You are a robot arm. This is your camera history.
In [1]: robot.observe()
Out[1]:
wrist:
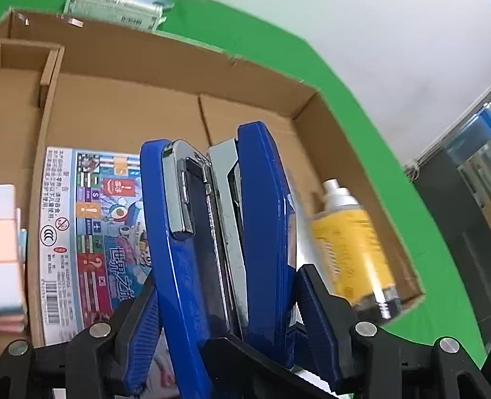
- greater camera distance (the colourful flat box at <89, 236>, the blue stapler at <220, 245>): the colourful flat box
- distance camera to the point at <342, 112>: 70 centimetres
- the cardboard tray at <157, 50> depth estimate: 30 centimetres
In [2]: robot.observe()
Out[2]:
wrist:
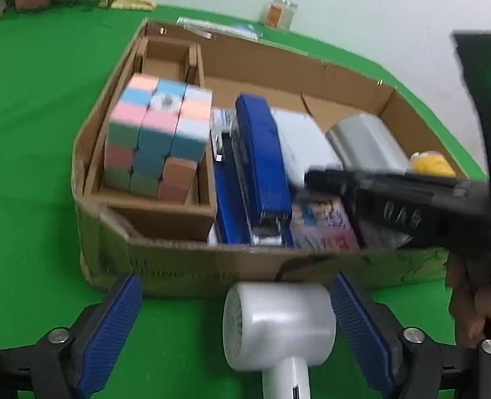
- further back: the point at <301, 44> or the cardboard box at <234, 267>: the point at <301, 44>
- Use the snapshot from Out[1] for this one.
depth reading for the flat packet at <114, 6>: 40 centimetres
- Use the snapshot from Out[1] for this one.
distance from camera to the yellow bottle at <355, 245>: 26 centimetres
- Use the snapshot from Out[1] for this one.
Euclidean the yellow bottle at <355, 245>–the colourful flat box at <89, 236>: 22 centimetres
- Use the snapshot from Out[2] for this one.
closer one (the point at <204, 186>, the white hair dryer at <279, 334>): the white hair dryer at <279, 334>
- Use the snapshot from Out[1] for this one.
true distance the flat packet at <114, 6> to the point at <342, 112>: 57 centimetres
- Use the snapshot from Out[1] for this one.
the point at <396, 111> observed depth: 161 centimetres
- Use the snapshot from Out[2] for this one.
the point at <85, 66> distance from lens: 37 centimetres
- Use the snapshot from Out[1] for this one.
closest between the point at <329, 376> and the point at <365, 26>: the point at <329, 376>
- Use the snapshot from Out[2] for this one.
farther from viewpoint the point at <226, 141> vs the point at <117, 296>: the point at <226, 141>
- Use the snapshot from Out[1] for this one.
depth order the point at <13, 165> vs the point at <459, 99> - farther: the point at <459, 99>
